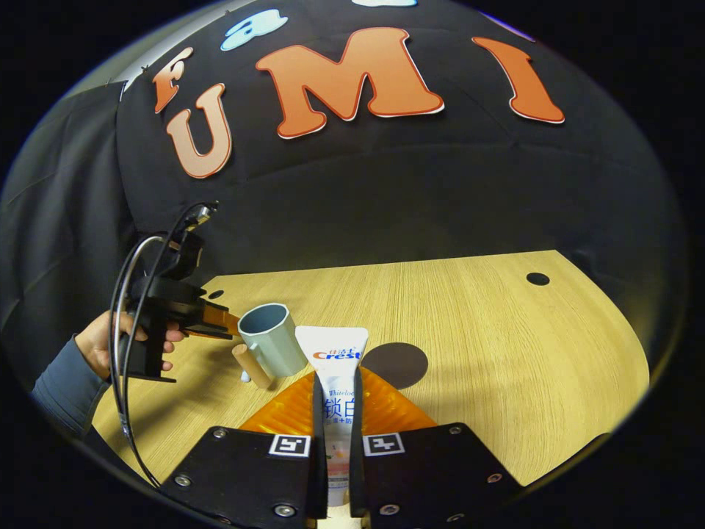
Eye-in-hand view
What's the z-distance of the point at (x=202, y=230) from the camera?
693 mm.
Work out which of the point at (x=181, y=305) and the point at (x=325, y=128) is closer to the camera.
The point at (x=181, y=305).
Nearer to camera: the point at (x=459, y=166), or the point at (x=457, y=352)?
The point at (x=457, y=352).
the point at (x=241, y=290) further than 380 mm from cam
Yes.
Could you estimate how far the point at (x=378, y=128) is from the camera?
406 mm.
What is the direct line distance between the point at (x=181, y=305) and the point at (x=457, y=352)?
352 mm.
